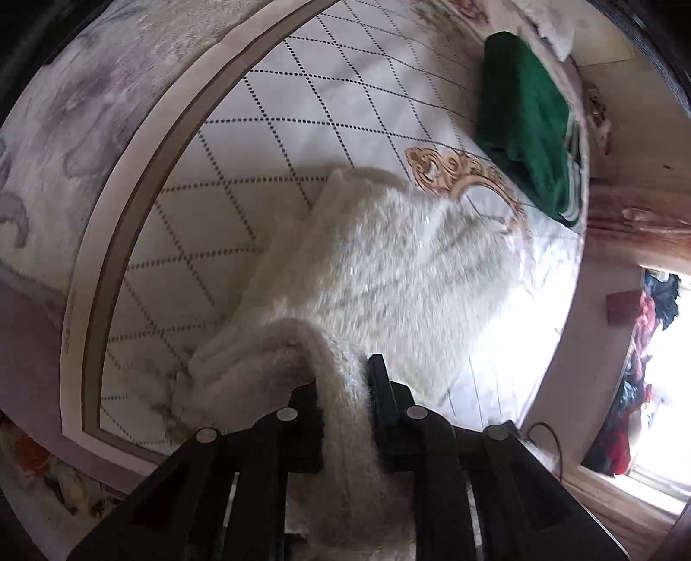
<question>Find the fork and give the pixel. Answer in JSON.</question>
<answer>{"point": null}</answer>
<question>distance camera the spot at pixel (470, 412)
Answer in cm. A rough figure will do. Answer in JSON.</question>
<answer>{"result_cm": 43}</answer>
<question>Can you see the fluffy white sweater? Answer in JSON.</question>
<answer>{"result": true}</answer>
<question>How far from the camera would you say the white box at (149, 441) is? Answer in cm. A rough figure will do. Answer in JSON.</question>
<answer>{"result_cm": null}</answer>
<question>How far away does the spot at pixel (159, 194) sit from the point where this was shot? Answer in cm. A rough figure will do. Answer in JSON.</question>
<answer>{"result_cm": 18}</answer>
<question>Give a pixel on a white diamond-patterned cover, and its distance along the optical axis in cm. Answer in JSON.</question>
<answer>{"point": [268, 143], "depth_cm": 21}</answer>
